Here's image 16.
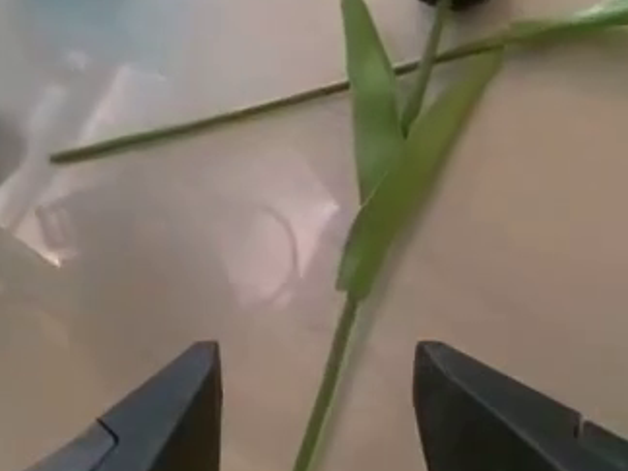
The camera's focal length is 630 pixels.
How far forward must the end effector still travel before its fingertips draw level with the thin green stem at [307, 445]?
3.2 in.

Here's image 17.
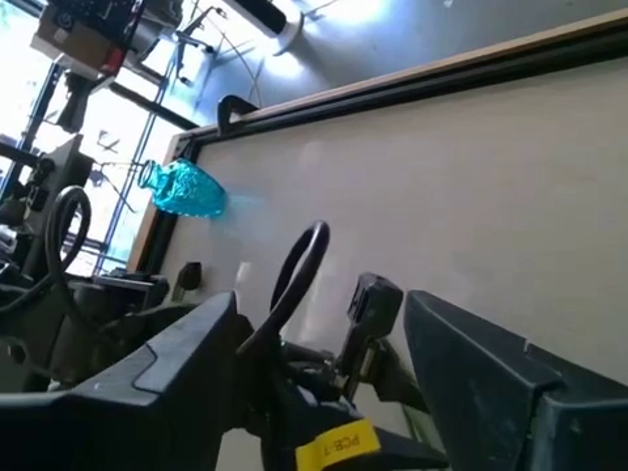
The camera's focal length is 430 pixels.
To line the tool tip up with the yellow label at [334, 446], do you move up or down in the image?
Down.

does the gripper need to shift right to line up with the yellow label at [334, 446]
Yep.

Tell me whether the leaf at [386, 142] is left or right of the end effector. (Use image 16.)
Right.

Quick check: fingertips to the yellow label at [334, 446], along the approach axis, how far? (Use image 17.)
2.5 in.

